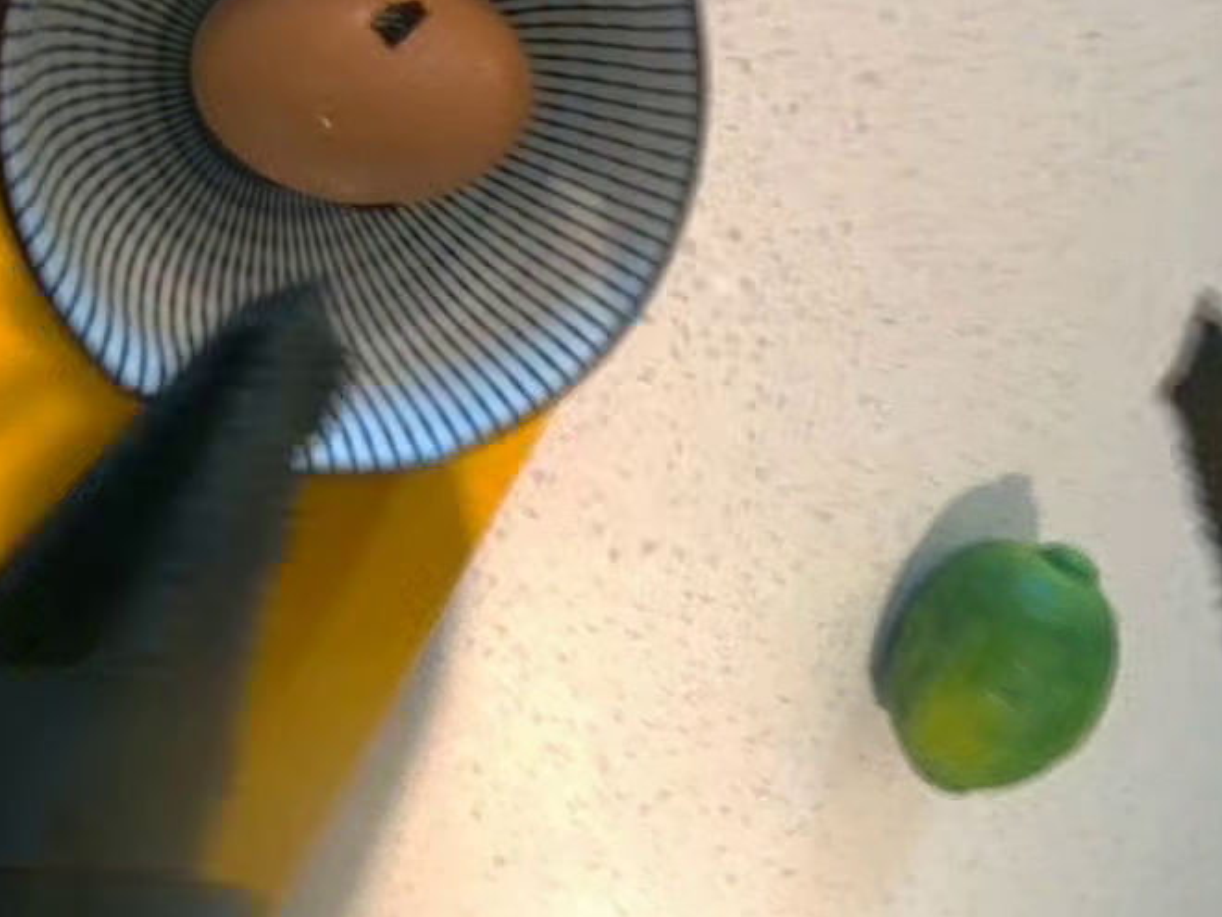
(1) How far is the lime from where the picture was taken (inches)?
Solution: 13.6 inches.
(2) 6 inches of clearance, enough for the lime? Reply YES or NO.
Solution: YES.
(3) What's the camera depth reading for the egg (inches)?
Solution: 7.6 inches.
